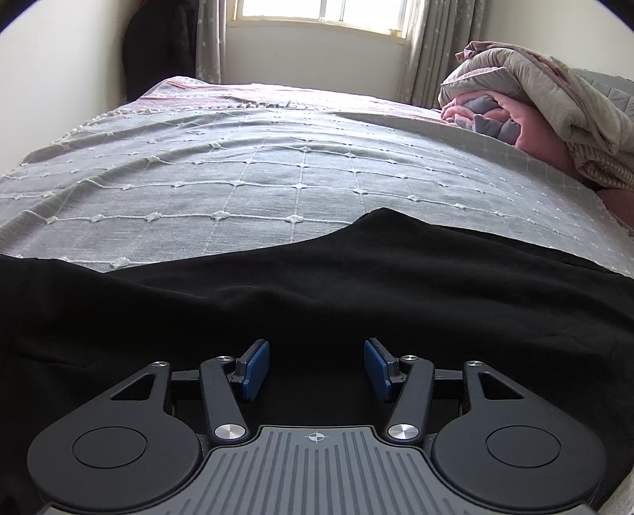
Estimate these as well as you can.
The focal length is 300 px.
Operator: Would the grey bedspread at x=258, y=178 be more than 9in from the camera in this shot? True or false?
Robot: True
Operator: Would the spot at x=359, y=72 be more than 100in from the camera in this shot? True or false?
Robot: False
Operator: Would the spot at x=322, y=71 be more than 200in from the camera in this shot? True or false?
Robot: False
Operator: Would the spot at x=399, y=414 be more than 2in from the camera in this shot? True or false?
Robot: True
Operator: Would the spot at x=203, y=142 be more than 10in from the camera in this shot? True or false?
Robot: True
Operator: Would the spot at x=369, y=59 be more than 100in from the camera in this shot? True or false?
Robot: False
